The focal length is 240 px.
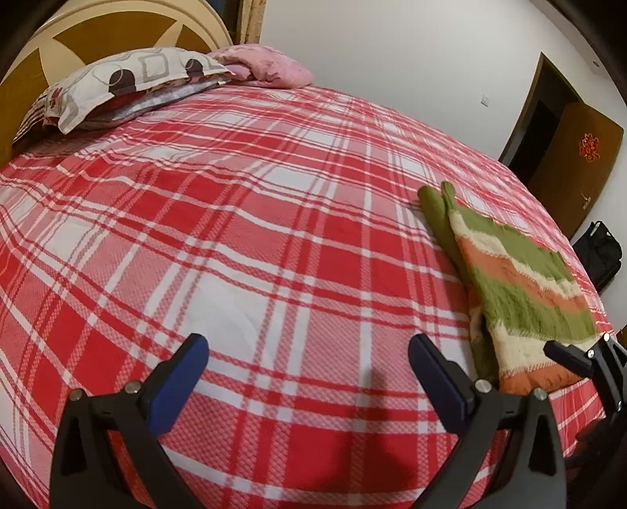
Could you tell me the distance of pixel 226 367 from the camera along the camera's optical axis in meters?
0.107

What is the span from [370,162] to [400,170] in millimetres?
53

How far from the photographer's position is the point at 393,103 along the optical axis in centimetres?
155.7

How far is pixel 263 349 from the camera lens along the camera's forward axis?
0.386 feet

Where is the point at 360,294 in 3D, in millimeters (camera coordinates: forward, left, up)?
(157, -36, -19)

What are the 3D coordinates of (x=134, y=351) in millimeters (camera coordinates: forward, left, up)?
(97, 91, -45)

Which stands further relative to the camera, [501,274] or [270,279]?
[501,274]

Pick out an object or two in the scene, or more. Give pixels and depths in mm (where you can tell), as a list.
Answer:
- small knitted garment [521,274]
- dark door [568,144]
- black bag [599,255]
- pink cloth [270,66]: 663 mm
- patterned pillow [129,82]
- headboard [117,31]

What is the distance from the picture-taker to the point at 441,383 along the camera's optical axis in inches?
2.92

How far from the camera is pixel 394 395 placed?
0.112 meters

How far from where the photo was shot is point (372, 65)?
4.413ft

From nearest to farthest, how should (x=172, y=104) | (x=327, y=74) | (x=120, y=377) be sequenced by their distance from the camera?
1. (x=120, y=377)
2. (x=172, y=104)
3. (x=327, y=74)

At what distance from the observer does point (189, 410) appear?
8.7 centimetres

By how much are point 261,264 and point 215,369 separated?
74 millimetres

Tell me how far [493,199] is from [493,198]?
0.43 inches

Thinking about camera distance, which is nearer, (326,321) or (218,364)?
(218,364)

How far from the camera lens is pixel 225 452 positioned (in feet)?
0.258

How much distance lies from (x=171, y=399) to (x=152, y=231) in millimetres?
128
